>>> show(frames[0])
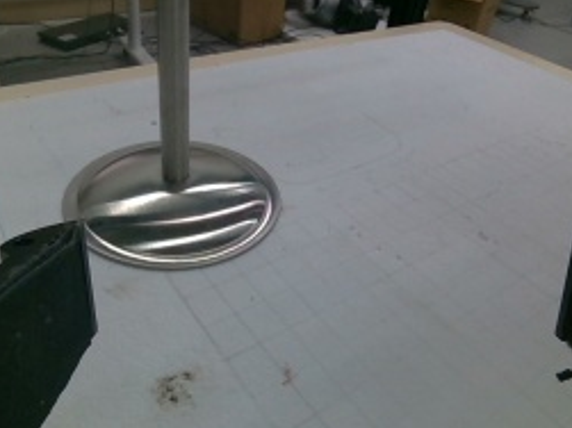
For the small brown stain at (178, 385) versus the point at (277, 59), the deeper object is the point at (277, 59).
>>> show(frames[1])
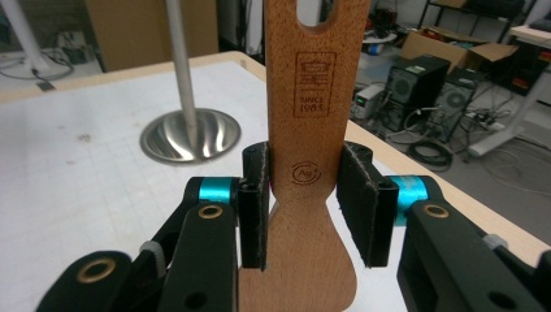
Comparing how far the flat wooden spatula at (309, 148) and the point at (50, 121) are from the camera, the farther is the point at (50, 121).
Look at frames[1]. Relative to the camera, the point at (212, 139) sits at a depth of 41.2 cm.
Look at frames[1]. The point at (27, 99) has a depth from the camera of 48.7 cm.
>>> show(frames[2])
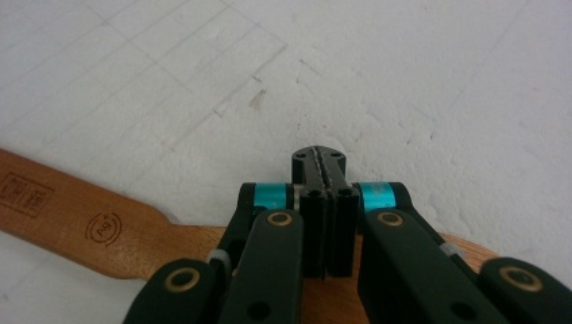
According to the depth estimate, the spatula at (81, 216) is 10.5 cm from the camera.
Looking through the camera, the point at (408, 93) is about 12.8 cm away.
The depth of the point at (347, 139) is 12.0 cm.
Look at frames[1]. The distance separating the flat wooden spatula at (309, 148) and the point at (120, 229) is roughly 27.5 cm.
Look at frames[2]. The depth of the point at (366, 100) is 12.7 cm.
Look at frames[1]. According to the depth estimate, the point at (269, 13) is 7.4 cm from the camera.
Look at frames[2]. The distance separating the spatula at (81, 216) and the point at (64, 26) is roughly 10.0 cm.
